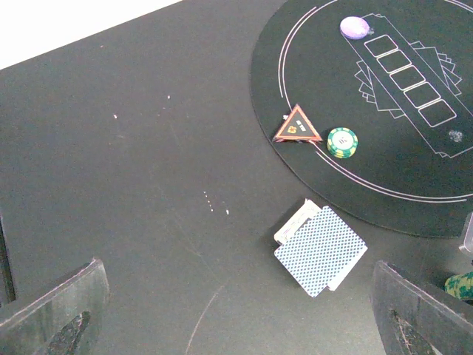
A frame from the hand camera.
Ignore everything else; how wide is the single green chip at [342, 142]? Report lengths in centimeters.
Probably around 4.2 centimeters.
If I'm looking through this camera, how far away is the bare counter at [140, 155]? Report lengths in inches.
About 16.1 inches from the camera.
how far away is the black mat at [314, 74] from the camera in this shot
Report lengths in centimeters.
Maybe 45.1 centimeters.
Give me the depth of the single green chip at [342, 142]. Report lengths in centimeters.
It's about 39.3 centimeters away.
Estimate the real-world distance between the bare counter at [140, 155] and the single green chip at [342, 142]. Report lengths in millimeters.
~280 millimeters
